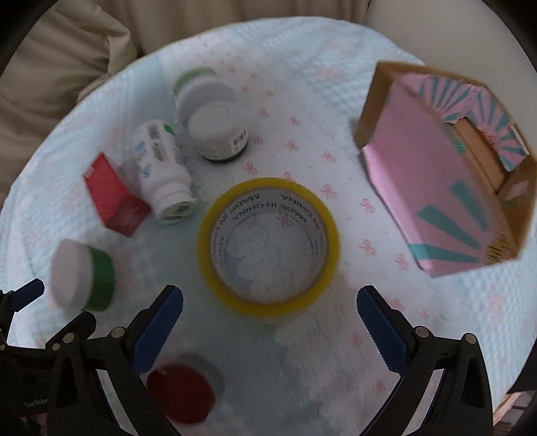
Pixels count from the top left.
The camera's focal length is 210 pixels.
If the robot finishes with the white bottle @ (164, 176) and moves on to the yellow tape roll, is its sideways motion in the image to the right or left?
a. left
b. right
b
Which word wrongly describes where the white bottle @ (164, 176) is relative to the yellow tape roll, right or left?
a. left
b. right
b
